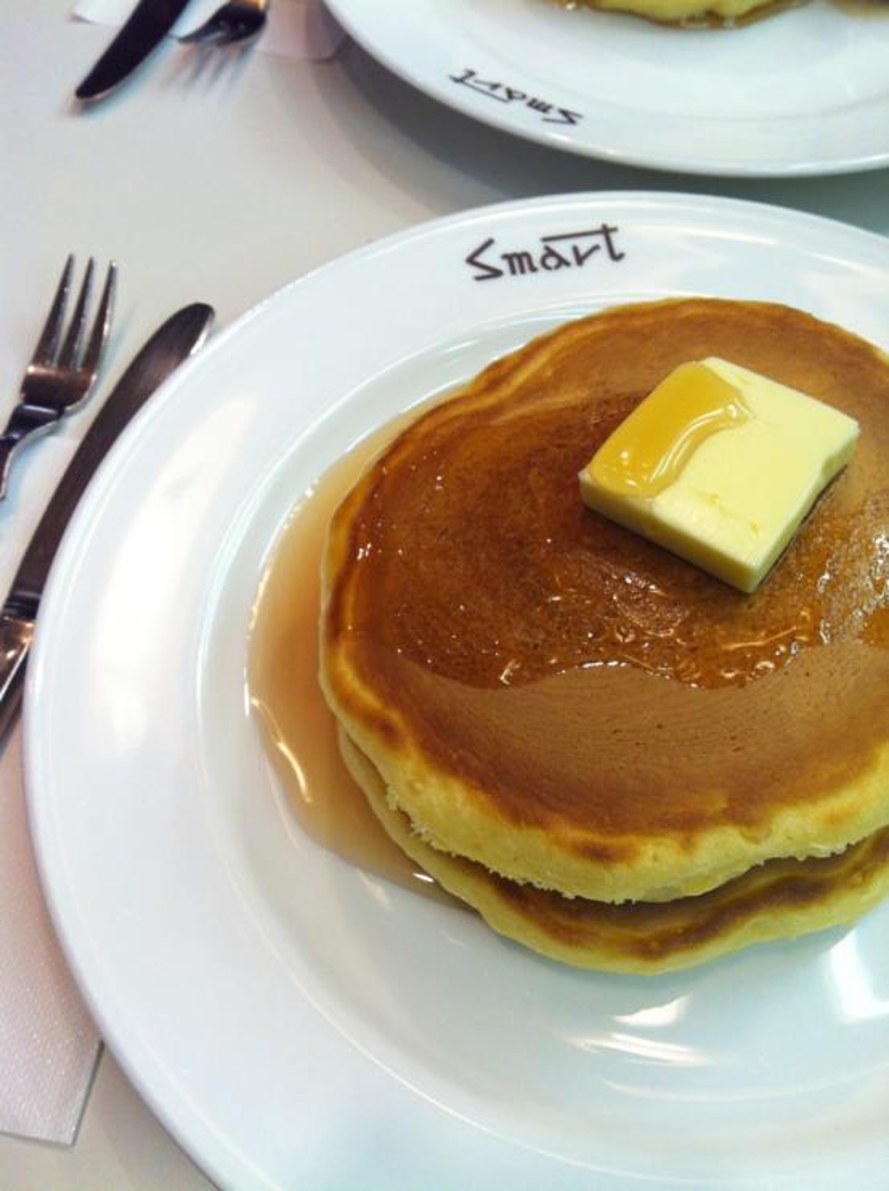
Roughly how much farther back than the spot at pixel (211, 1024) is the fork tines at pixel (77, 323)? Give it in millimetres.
118 mm

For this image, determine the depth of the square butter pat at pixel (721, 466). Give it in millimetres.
309 mm

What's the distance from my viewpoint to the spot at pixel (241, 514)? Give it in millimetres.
356 mm

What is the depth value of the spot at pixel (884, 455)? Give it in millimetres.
330 mm

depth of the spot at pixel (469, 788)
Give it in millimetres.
299 mm

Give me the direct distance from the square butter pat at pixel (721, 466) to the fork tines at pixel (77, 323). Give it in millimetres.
193 mm

